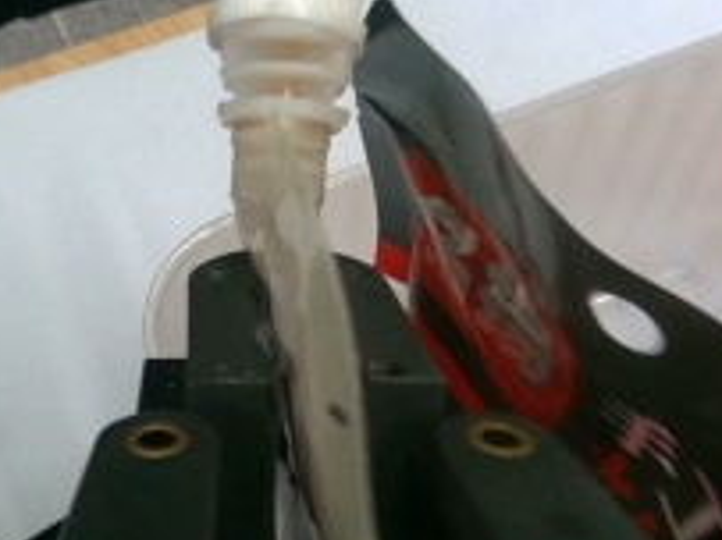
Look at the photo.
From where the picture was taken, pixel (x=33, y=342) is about 239 mm away.
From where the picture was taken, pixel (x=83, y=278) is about 252 mm away.
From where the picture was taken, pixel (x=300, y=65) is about 93 mm away.
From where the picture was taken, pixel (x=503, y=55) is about 319 mm away.
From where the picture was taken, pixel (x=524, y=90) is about 308 mm away.
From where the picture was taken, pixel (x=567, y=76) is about 313 mm away.
